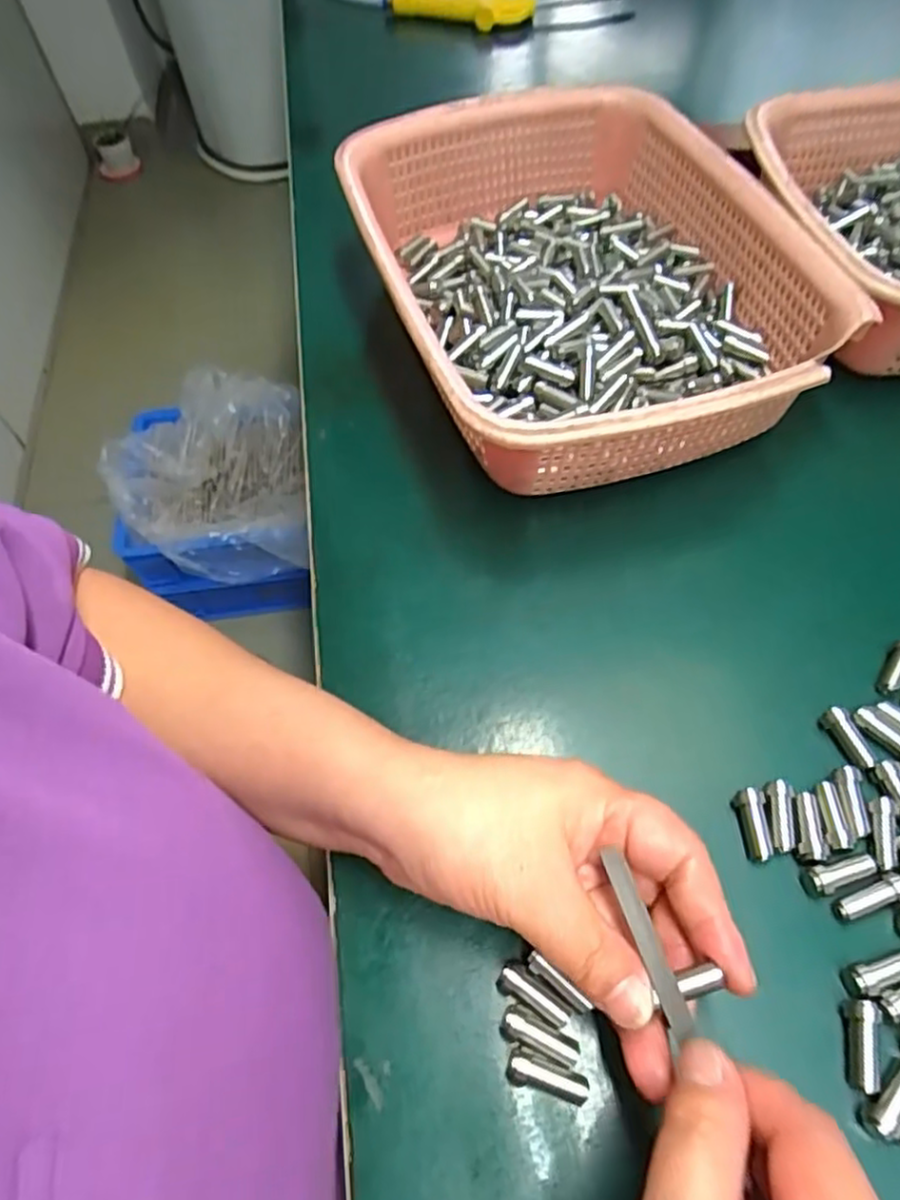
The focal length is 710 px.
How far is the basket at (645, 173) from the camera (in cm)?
40.6
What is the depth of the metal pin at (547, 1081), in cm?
23.7
